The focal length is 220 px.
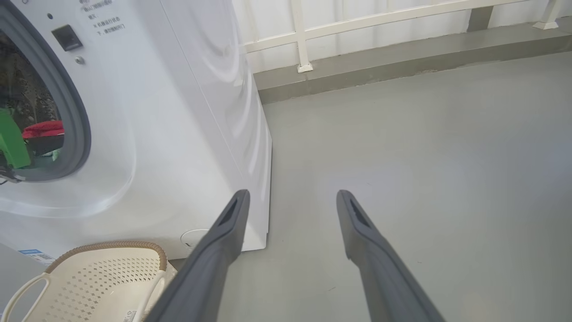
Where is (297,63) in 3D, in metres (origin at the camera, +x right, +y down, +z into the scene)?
(0.053, -0.440, 0.970)

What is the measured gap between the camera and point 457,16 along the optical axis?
0.881m

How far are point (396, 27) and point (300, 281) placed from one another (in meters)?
1.036

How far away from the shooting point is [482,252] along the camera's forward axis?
361 millimetres

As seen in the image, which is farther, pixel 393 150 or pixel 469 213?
pixel 393 150

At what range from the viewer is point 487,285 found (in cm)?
32.5

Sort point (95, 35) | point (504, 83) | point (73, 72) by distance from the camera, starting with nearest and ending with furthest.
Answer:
1. point (95, 35)
2. point (73, 72)
3. point (504, 83)

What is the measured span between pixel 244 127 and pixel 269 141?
24.0cm

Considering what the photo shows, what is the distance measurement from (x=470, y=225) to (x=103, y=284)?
0.757 metres

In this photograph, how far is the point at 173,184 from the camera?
0.310 metres

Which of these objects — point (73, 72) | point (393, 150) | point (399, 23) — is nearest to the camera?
point (73, 72)

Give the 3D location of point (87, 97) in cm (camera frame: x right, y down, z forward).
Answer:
(-22.6, -7.4, 24.1)

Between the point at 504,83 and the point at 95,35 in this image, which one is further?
the point at 504,83

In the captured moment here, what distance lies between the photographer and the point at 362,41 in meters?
0.940

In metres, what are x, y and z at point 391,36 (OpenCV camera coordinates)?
(0.457, -0.542, 0.930)

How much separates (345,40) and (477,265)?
35.85 inches

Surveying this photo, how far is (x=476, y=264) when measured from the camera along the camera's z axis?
35.1 cm

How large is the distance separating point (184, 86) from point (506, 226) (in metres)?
0.567

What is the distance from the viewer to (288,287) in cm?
39.3

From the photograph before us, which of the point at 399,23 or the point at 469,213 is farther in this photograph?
the point at 399,23

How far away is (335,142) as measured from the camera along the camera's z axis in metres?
0.681

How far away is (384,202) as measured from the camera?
0.481 meters

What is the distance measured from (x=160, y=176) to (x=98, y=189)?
0.438 ft
